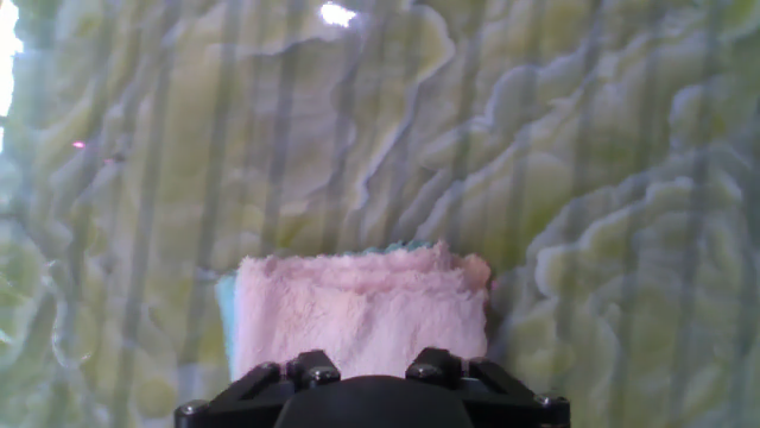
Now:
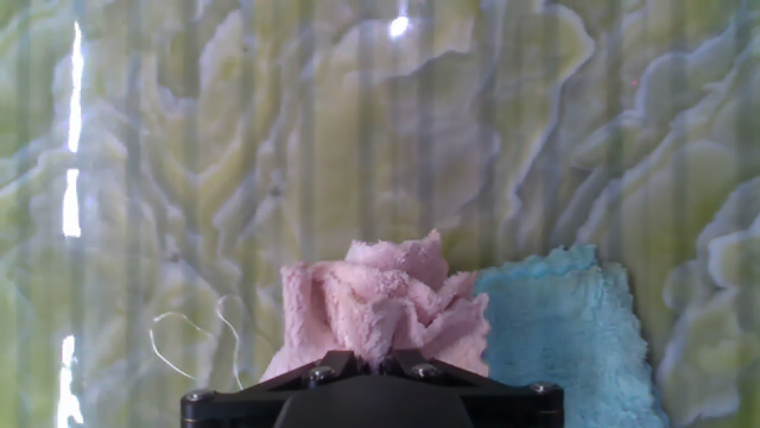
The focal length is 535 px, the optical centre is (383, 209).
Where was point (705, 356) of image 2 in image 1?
[526, 360]
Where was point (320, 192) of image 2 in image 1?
[167, 162]
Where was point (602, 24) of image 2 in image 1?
[464, 30]
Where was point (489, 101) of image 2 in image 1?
[348, 92]
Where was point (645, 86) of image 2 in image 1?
[496, 96]
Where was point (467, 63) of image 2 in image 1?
[330, 52]
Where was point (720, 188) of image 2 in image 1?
[554, 201]
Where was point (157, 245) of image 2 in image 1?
out of view
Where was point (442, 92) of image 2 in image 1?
[303, 76]
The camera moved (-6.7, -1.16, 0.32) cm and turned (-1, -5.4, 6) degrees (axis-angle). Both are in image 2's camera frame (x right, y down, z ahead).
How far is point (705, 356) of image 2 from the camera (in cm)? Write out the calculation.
Match in image 1: (526, 360)
Lens distortion: small
With the camera's turn undone = (526, 360) rotated by (1, 5.4, -6) degrees = (596, 336)
Shift in x = 596 - 705 = -109 px
Pixels from centre = 596 - 383 = 213 px
Depth = (focal length × move right - pixels from centre × move ahead) / shift = (535 × (-6.7) - 213 × 0.32) / (-109) = (-3584.5 - 68.16) / (-109) = -3652.66 / (-109) = 33.5 cm
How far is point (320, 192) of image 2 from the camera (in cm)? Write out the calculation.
Match in image 1: (167, 162)
Lens distortion: small
With the camera's turn undone = (167, 162) rotated by (1, 5.4, -6) degrees = (219, 174)
Shift in x = 219 - 320 = -101 px
Pixels from centre = 219 - 383 = -164 px
Depth = (focal length × move right - pixels from centre × move ahead) / shift = (535 × (-6.7) - (-164) × 0.32) / (-101) = (-3584.5 - (-52.48)) / (-101) = -3532.02 / (-101) = 35.0 cm
